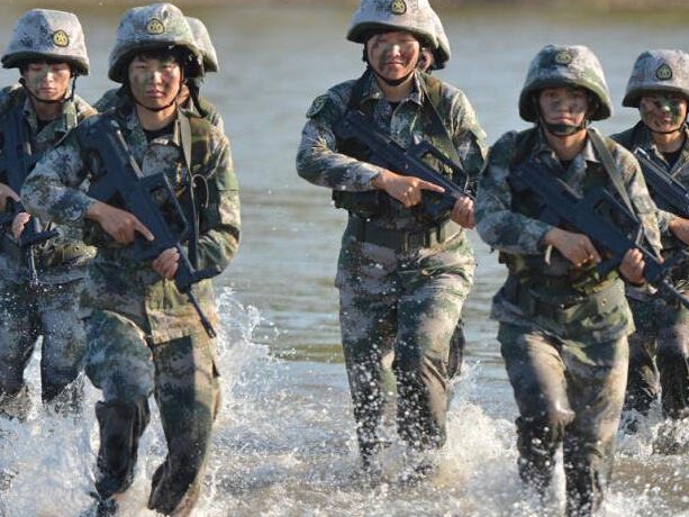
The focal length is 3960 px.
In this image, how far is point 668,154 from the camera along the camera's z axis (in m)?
19.6

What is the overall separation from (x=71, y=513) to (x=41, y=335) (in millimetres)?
2666

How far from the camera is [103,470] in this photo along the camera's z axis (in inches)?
635

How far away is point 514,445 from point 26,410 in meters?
2.45

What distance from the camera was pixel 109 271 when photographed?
52.6 feet

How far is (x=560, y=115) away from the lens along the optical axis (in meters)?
15.7

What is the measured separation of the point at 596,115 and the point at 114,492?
8.25ft

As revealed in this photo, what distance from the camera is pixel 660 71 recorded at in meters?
19.2

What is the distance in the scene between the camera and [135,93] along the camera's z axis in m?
16.1

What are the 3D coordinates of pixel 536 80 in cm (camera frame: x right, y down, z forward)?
(76, -70, 1561)

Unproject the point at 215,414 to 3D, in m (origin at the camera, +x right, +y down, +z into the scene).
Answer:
(-0.53, 0.64, 16.29)

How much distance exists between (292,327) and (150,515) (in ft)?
33.1

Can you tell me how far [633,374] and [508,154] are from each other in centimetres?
437

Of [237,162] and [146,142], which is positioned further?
[237,162]

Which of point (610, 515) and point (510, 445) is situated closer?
point (610, 515)

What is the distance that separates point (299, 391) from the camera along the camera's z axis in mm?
23200

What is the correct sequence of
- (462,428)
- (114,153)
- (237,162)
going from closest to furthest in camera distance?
(114,153) < (462,428) < (237,162)

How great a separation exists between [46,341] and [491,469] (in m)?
3.07

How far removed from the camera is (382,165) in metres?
17.9

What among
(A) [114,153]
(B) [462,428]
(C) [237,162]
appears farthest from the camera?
(C) [237,162]

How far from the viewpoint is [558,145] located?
51.9 feet

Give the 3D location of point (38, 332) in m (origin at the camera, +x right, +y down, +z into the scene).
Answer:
(-1.49, 0.36, 19.29)
